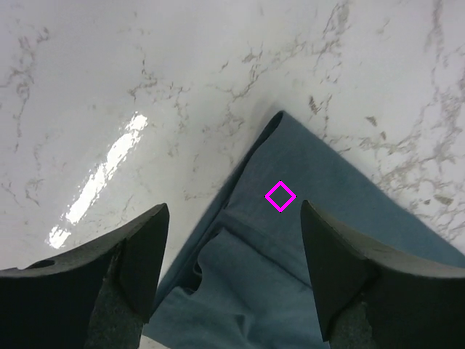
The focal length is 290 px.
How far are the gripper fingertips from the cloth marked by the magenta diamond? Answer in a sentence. Distance is 11.5 centimeters.
